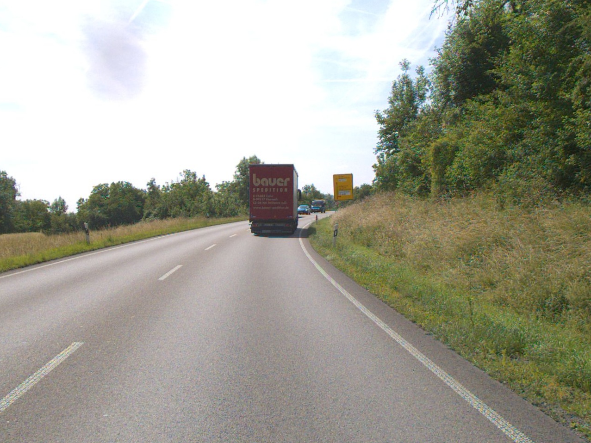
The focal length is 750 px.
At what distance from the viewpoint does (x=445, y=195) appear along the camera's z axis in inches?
1085

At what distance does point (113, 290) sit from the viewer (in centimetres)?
1393

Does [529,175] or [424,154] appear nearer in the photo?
[529,175]

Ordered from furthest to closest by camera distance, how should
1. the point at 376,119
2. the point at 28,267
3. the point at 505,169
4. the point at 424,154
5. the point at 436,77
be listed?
the point at 376,119 > the point at 436,77 > the point at 424,154 > the point at 505,169 > the point at 28,267

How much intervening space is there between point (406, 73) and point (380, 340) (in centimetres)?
3520

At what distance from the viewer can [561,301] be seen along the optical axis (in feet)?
37.7

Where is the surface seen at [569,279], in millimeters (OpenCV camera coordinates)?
(4284, 875, 11993)

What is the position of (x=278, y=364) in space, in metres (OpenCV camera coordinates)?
(-0.17, 1.35, 7.43)

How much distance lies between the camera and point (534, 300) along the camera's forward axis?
1210 cm

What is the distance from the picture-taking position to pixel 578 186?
17782mm

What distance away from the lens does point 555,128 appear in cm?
1893

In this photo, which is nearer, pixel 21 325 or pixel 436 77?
pixel 21 325

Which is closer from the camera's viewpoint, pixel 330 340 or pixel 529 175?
pixel 330 340

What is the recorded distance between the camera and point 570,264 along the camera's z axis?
11.9 meters

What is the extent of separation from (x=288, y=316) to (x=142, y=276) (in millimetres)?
6787

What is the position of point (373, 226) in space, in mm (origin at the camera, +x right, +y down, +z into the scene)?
(3341, 221, 32274)

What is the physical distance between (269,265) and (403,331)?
1133 centimetres

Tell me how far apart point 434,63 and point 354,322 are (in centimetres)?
2635

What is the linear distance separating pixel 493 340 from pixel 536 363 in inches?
38.0

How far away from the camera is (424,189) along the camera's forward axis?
34.4 meters

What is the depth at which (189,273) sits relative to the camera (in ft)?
58.0

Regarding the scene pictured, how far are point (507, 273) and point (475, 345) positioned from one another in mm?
6475

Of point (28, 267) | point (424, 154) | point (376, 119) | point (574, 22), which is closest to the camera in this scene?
point (574, 22)
